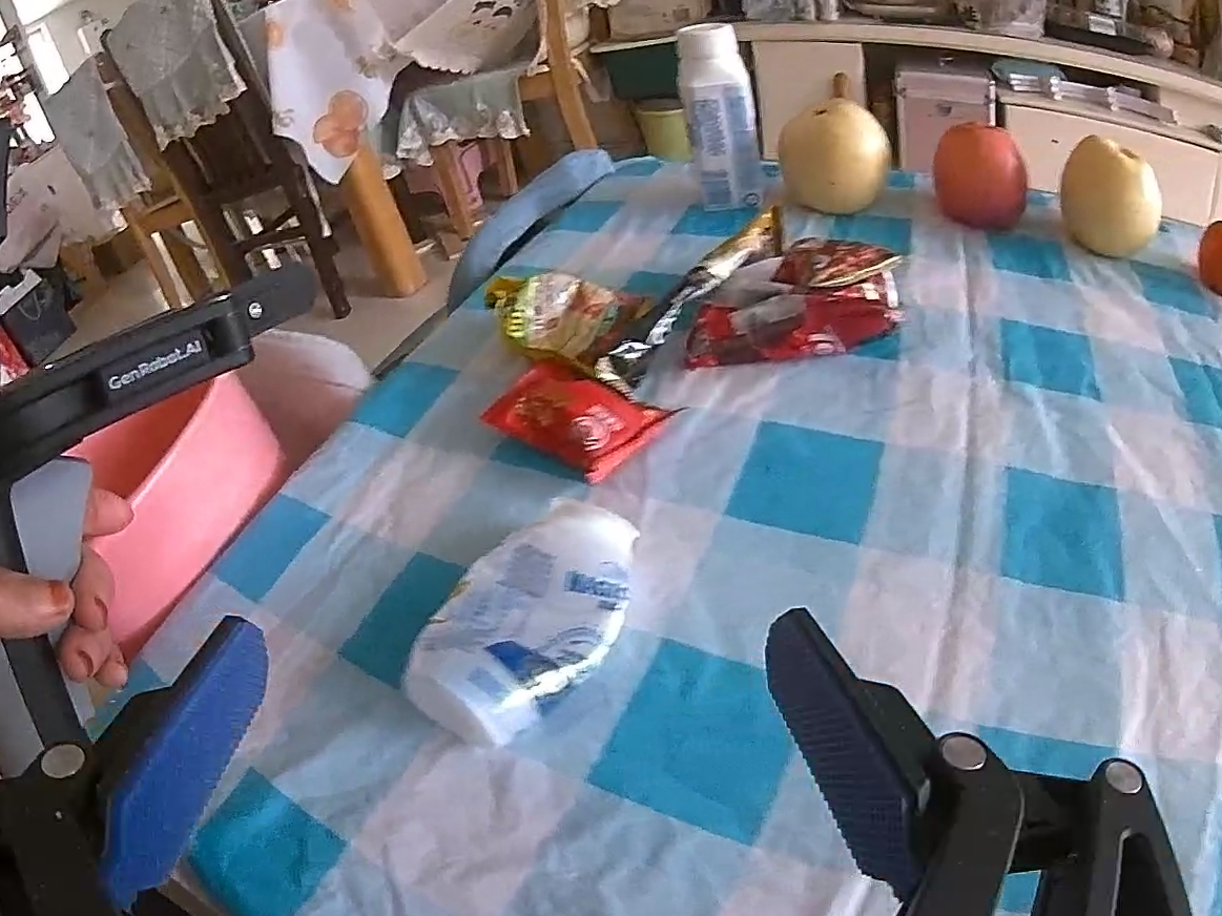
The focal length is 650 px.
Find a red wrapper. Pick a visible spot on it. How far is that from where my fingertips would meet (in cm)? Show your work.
Where the fingertips would meet: pixel (528, 622), depth ≈ 12.9 cm
Red wrapper: pixel (572, 418), depth ≈ 26.9 cm
Ahead = object depth − fingertip depth = 26.9 − 12.9 = 14.0 cm
Right of the fingertips ≈ 1.9 cm
Down from the fingertips ≈ -4.7 cm
Distance = √(ahead² + right² + down²) = √(14.0² + 1.9² + (-4.7)²) = 14.9 cm
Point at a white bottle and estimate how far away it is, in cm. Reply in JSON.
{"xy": [718, 101], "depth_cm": 37.7}
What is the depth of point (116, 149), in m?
1.31
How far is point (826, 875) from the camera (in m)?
0.13
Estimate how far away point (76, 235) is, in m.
2.65
